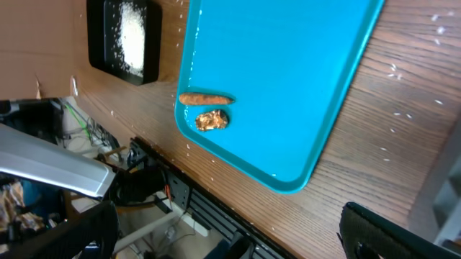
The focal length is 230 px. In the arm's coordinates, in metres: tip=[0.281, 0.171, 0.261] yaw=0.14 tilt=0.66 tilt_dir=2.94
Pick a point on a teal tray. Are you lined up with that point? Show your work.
Teal tray: at (272, 52)
Where the gripper would land if lowered straight down: (351, 119)
Offset right in the image ≈ -0.118 m
Offset up in the image ≈ 0.089 m
Image right, in the arm's axes = (cos(yaw), sin(yaw)) = (cos(0.14), sin(0.14)) = (0.990, 0.140)
Image up, in the arm's axes = (-sin(yaw), cos(yaw)) = (-0.140, 0.990)
Move = offset right × image right + offset up × image up = -0.118 × (0.990, 0.140) + 0.089 × (-0.140, 0.990) = (-0.129, 0.072) m
Goal = tip + move = (0.281, 0.171) + (-0.129, 0.072) = (0.152, 0.243) m
Distance to move = √((-0.129)² + 0.072²) = 0.148 m
Lined up (within 0.02 m)? 0.148 ≥ 0.02, so no
